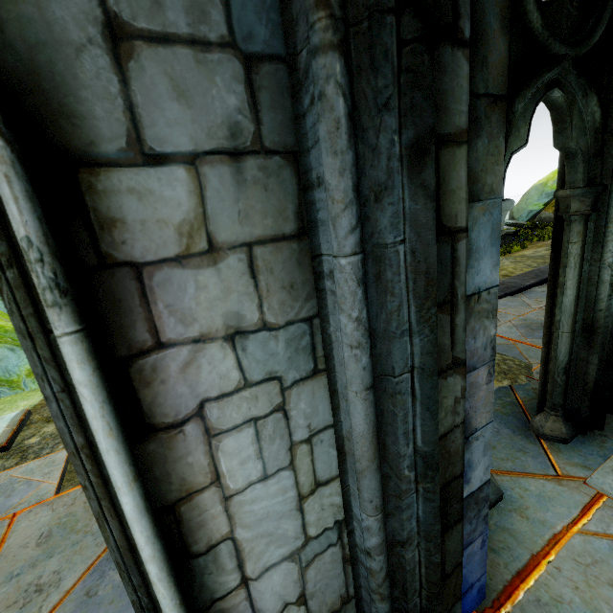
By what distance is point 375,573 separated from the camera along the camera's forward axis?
1.23 metres

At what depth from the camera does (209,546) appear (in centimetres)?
93

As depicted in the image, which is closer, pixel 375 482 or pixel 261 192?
pixel 261 192

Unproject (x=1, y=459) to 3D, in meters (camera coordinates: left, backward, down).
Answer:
(3.98, -4.00, 1.99)

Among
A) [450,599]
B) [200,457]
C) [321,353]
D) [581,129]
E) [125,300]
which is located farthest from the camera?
[581,129]

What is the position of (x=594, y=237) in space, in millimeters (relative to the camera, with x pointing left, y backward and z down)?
(-2302, -2451, -555)

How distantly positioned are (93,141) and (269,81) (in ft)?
1.43

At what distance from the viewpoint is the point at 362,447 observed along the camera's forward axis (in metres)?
1.06

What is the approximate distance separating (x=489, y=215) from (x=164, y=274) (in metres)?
1.15

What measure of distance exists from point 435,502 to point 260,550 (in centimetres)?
67

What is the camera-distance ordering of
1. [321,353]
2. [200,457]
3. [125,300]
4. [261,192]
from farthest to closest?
[321,353]
[200,457]
[261,192]
[125,300]

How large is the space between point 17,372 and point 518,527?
29.3ft

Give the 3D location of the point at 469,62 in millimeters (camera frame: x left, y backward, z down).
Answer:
(-516, -969, -770)

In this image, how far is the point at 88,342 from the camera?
2.18 ft

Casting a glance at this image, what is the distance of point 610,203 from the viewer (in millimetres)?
2297

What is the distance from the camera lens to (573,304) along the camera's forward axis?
252cm

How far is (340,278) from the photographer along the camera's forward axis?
2.97 ft

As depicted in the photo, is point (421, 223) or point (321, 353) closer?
point (421, 223)

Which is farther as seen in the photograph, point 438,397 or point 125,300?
point 438,397

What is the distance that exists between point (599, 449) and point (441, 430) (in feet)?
8.63

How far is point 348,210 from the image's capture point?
2.75ft

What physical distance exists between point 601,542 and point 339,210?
9.27ft

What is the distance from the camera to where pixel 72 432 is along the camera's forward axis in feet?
2.56
